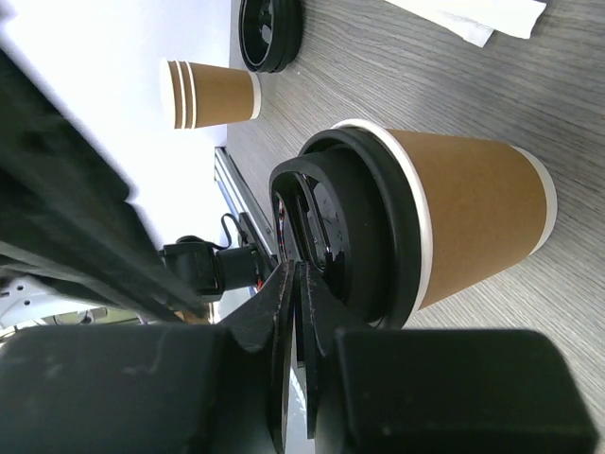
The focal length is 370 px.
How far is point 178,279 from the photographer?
0.437ft

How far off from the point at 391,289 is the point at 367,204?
1.15 inches

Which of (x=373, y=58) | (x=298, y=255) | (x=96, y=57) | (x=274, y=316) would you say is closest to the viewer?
(x=274, y=316)

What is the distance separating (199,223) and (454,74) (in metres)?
0.757

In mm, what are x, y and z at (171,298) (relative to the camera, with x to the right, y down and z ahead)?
(-47, 25, 131)

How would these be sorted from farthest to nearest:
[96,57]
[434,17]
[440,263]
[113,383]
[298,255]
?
1. [96,57]
2. [434,17]
3. [298,255]
4. [440,263]
5. [113,383]

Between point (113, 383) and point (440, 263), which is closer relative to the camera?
point (113, 383)

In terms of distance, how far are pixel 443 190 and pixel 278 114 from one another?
35.5 centimetres

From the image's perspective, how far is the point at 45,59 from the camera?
56.7 cm

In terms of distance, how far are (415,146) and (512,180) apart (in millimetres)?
50

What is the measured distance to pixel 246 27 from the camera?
1.315 feet

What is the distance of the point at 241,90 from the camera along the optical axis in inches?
18.74

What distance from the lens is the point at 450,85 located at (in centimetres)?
21.1

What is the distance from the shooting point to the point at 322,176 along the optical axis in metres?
0.127

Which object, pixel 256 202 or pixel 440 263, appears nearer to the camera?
pixel 440 263

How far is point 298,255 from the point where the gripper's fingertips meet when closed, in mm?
8

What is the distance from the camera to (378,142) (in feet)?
0.423

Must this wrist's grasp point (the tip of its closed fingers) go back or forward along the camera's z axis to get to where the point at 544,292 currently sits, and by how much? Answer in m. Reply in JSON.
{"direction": "forward", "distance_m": 0.027}

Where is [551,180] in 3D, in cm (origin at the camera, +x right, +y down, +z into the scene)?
(11.2, -2.1, 16.6)

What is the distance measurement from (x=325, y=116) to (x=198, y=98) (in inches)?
7.34

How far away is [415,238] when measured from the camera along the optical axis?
4.60 inches

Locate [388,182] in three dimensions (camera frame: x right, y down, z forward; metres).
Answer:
(0.027, -0.014, 0.119)

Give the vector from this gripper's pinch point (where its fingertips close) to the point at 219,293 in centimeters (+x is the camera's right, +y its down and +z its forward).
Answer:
(-11.5, 7.6, 37.1)

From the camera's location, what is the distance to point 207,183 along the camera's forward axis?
824 mm

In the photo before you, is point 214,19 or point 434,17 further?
point 214,19

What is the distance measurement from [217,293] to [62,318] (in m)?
0.190

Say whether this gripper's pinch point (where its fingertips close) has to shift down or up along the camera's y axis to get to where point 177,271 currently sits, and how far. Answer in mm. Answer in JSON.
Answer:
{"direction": "down", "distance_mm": 43}
